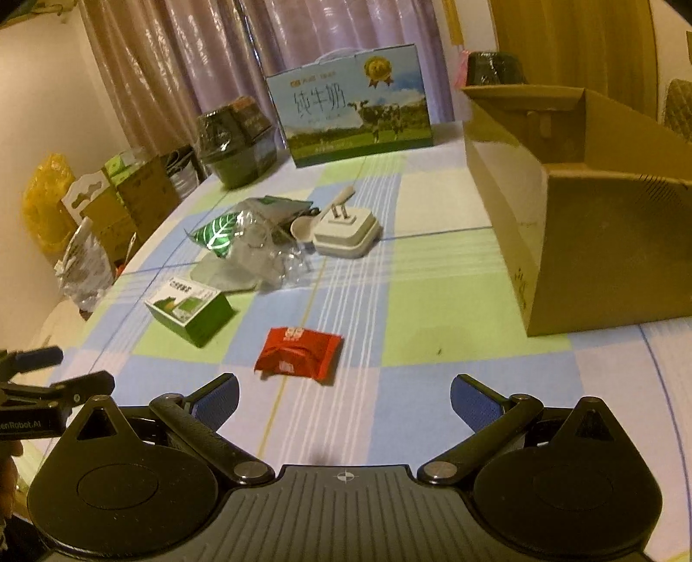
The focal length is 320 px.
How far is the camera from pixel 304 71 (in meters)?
0.456

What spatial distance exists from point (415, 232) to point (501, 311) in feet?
0.478

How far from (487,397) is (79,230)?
1311 millimetres

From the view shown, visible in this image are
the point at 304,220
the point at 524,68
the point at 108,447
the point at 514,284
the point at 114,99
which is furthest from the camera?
the point at 114,99

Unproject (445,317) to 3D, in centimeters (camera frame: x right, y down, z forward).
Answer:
(8.1, 1.4, 25.3)

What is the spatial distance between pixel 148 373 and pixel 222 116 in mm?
476

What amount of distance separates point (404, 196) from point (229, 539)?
427mm

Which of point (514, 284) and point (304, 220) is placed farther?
point (304, 220)

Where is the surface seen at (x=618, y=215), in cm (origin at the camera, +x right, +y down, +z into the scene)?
(15.7, -4.8, 13.3)

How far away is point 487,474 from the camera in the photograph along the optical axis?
0.181 feet

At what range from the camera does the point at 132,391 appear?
0.276m

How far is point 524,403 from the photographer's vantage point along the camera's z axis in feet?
0.272

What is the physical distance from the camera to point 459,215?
353 mm

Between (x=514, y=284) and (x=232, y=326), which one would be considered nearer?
(x=514, y=284)

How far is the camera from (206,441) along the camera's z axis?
0.068 meters

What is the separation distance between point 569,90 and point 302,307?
0.470m

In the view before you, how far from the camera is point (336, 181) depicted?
1.650ft

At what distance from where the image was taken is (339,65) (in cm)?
44.2

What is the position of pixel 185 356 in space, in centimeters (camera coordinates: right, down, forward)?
(-15.8, 5.6, 29.3)

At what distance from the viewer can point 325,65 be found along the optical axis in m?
0.445

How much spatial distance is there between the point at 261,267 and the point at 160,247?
1.027 feet

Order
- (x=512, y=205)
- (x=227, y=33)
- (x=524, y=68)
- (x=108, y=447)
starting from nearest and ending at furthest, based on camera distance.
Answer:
(x=108, y=447) < (x=512, y=205) < (x=524, y=68) < (x=227, y=33)

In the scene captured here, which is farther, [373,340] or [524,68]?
[524,68]
